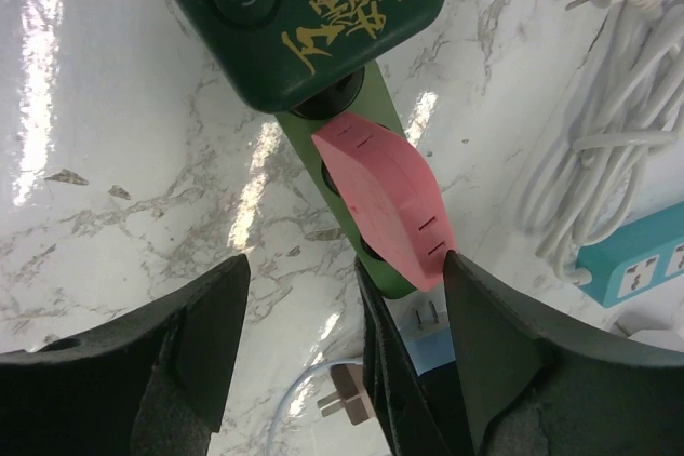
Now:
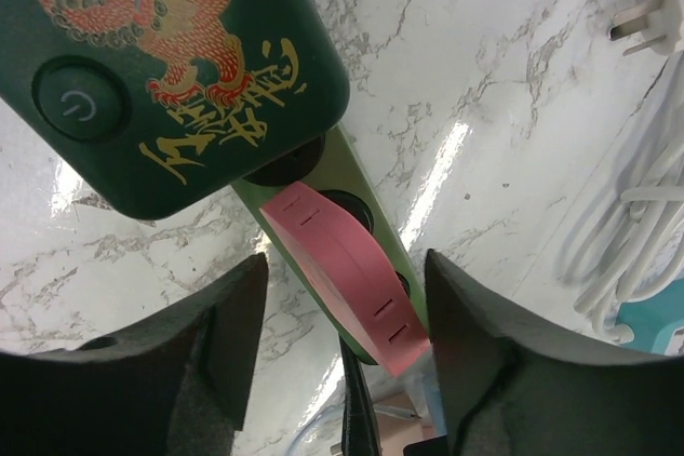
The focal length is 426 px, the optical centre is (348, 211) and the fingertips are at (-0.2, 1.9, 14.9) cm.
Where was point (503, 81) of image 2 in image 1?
[456, 40]
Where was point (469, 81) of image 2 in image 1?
[423, 41]
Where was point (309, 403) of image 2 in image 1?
[294, 362]
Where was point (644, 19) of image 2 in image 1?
out of view
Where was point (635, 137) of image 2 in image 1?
[583, 89]
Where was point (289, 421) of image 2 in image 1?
[276, 381]
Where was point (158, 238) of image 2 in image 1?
[134, 210]
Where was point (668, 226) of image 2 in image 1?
[614, 171]
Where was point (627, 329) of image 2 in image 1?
[585, 272]
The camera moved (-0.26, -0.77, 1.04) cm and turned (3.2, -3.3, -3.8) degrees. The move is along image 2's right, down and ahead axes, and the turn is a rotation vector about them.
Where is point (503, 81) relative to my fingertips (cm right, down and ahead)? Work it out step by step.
In image 1: (456, 40)
Lens distortion: small
Without the rotation = (456, 40) rotated by (-3.2, 3.3, 3.8) degrees = (490, 73)
Parallax in x = 490 - 503 = -13 px
Pixels from centre = 490 - 348 = 142 px
Depth = (focal length × move right - pixels from centre × move ahead) / parallax = (426 × (-0.26) - 142 × 1.04) / (-13) = (-110.76 - 147.68) / (-13) = -258.44 / (-13) = 19.9 cm
Right of the camera = (x - centre x) × depth / focal length = (503 - 348) × 19.9 / 426 = 7.2 cm
Down from the camera = (y - centre y) × depth / focal length = (81 - 211) × 19.9 / 426 = -6.1 cm
From the fingertips = (right, down, depth) - fingertips = (7.2, -6.1, 19.9) - (-0.2, 1.9, 14.9) = (7.4, -8.0, 5.0) cm
Would closing now pinch that exact spot? no
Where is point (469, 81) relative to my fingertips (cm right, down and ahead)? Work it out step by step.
In image 1: (423, 41)
Lens distortion: small
Without the rotation = (423, 41) rotated by (-3.2, 3.3, 3.8) degrees = (457, 72)
Parallax in x = 457 - 469 = -12 px
Pixels from centre = 457 - 348 = 109 px
Depth = (focal length × move right - pixels from centre × move ahead) / parallax = (426 × (-0.26) - 109 × 1.04) / (-12) = (-110.76 - 113.36) / (-12) = -224.12 / (-12) = 18.7 cm
Right of the camera = (x - centre x) × depth / focal length = (469 - 348) × 18.7 / 426 = 5.3 cm
Down from the camera = (y - centre y) × depth / focal length = (81 - 211) × 18.7 / 426 = -5.7 cm
From the fingertips = (right, down, depth) - fingertips = (5.3, -5.7, 18.7) - (-0.2, 1.9, 14.9) = (5.5, -7.6, 3.8) cm
Would closing now pinch that exact spot? no
